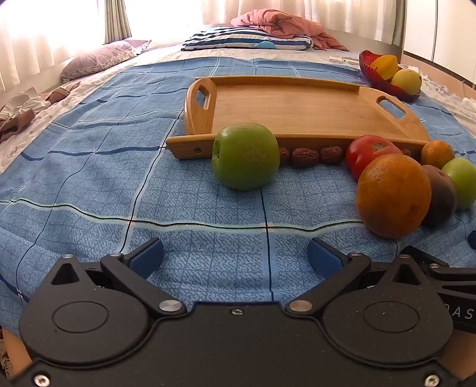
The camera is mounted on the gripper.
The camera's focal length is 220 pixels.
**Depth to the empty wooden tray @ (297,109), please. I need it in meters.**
Approximately 0.311 m.

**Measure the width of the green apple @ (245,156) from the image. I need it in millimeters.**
Approximately 55 mm.

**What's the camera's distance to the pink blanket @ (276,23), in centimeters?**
Approximately 92.5 cm.

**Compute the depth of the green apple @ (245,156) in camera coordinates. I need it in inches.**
Approximately 6.6 in.

